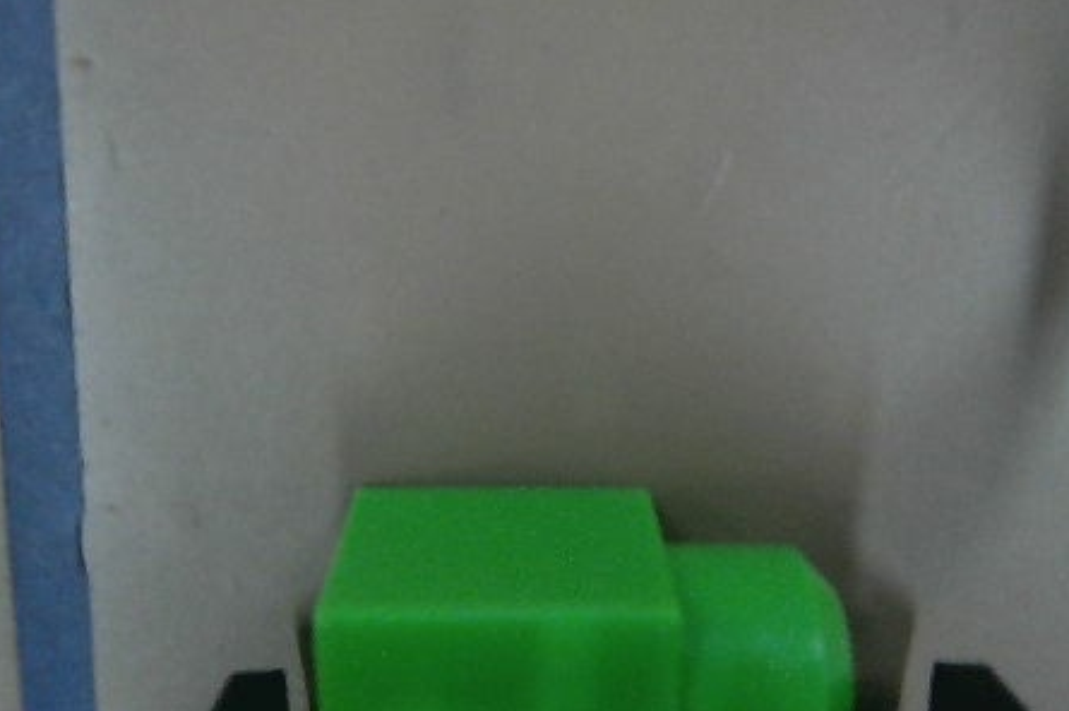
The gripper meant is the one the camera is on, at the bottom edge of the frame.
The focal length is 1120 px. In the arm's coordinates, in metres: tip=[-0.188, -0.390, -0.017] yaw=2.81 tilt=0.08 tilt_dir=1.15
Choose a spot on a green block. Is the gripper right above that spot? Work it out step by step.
Green block: pixel (524, 659)
Spot straight below the gripper: (603, 699)
Error right in the picture ~ -0.011 m
Error up in the picture ~ 0.029 m
Picture right, in the arm's axes = (cos(yaw), sin(yaw)) = (cos(2.81), sin(2.81)) = (-0.946, 0.326)
Picture up, in the arm's axes = (-sin(yaw), cos(yaw)) = (-0.326, -0.946)
Move = error right * picture right + error up * picture up = -0.011 * (-0.946, 0.326) + 0.029 * (-0.326, -0.946) = (0.001, -0.031) m
New position = tip + move = (-0.188, -0.390) + (0.001, -0.031) = (-0.187, -0.421) m
Distance to move = sqrt(0.001**2 + (-0.031)**2) = 0.031 m
Lined up (within 0.02 m)? 0.031 >= 0.02, so no
